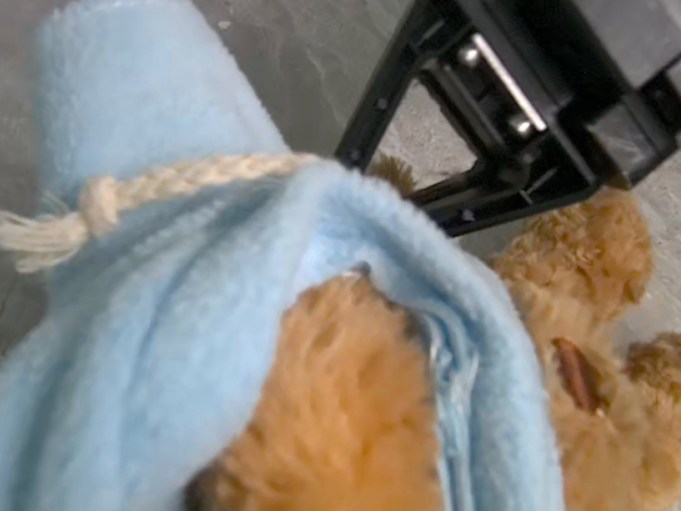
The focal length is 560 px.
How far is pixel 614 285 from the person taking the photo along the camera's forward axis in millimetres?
222

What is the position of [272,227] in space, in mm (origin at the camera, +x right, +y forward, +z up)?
(-9, 72, 3)

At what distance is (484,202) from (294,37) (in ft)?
0.877

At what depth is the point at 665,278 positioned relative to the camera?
0.342 m

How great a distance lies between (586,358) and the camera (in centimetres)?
18.7

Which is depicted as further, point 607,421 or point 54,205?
point 607,421

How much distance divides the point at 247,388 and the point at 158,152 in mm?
48

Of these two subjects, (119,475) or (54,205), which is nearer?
(119,475)

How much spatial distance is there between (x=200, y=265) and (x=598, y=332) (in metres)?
0.181

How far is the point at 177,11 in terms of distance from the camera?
0.117 metres

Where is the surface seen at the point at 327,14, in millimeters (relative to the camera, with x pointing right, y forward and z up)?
(-10, 400, 163)

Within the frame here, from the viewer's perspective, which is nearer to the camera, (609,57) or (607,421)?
(609,57)

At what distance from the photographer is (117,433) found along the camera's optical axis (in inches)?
2.42

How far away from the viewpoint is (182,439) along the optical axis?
0.062m

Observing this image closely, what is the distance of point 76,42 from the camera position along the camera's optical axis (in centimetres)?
10.7

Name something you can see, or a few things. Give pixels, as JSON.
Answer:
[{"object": "cream braided cord", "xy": [169, 181]}]

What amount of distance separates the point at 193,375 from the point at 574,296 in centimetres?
18.5

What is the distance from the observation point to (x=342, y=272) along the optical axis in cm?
8.1
